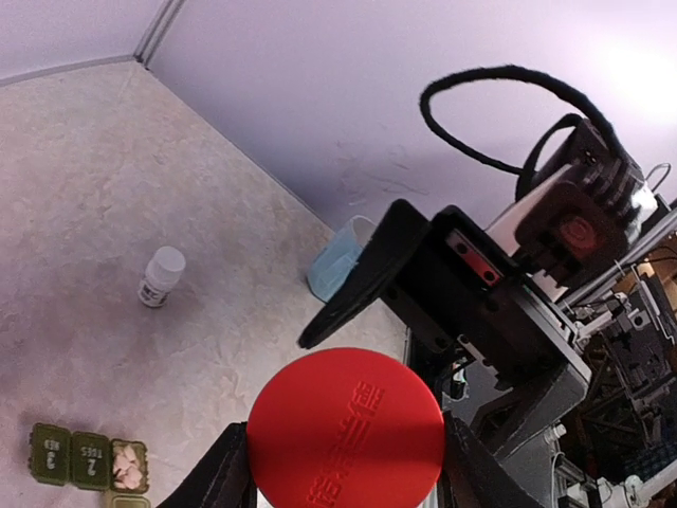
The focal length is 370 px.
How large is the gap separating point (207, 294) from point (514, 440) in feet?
1.113

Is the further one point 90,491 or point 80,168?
point 80,168

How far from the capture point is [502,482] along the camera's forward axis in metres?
0.060

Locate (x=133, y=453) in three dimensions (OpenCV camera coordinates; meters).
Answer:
(-0.151, 0.146, 0.218)

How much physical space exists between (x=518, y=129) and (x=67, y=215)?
68.7cm

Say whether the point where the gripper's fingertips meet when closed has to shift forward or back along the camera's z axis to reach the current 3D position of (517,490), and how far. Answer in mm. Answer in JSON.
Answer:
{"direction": "back", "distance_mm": 37}

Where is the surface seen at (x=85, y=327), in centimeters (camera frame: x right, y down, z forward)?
(-22.0, 6.3, 26.7)

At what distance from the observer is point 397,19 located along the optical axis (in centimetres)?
54.2

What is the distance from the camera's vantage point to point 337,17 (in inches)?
22.00

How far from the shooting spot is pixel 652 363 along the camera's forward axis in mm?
2878

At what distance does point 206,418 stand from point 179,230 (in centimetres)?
22.5

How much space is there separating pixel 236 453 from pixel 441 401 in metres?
0.533

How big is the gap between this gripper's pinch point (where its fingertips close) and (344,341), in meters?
0.407

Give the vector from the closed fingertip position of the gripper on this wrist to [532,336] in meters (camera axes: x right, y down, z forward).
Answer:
(0.090, -0.012, 0.064)

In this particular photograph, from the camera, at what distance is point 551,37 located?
0.494 metres

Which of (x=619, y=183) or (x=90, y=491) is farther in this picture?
(x=90, y=491)

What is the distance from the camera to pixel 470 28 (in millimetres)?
523

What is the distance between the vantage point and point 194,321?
35.6 centimetres

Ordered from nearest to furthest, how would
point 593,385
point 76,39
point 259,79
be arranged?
point 76,39 → point 259,79 → point 593,385

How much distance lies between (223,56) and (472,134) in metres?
0.489

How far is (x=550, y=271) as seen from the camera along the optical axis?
0.445ft

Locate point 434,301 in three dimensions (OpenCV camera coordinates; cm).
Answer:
(5.0, 2.5, 19.4)

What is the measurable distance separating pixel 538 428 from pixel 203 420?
27.1cm

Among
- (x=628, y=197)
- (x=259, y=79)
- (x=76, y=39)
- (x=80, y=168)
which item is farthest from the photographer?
(x=259, y=79)

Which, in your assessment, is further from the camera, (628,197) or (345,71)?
(345,71)

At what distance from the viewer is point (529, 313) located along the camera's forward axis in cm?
15.7

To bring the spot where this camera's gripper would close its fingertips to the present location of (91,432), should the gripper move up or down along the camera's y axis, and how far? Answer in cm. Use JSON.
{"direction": "down", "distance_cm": 8.4}
